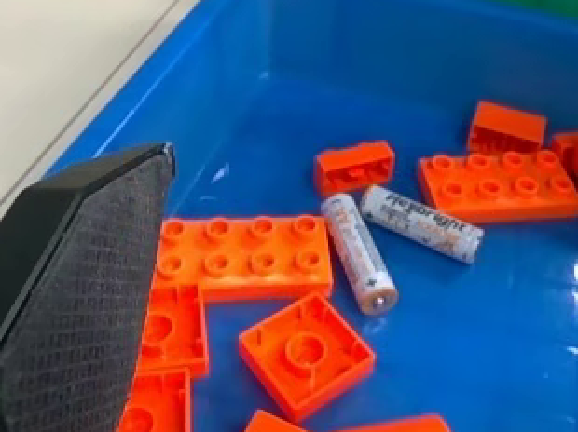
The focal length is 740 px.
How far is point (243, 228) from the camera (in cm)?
25.2
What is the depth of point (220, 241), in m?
0.24
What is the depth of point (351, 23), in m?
0.32
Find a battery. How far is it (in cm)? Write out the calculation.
Pixel: (398, 213)
Edges: (362, 197), (478, 249)
Span in pixels = √((478 - 362)² + (249 - 197)²) = 127 px
Actual span ≈ 4.6 cm
Depth = focal length · actual span / span in pixels = 740 · 4.6 / 127 = 26.8 cm
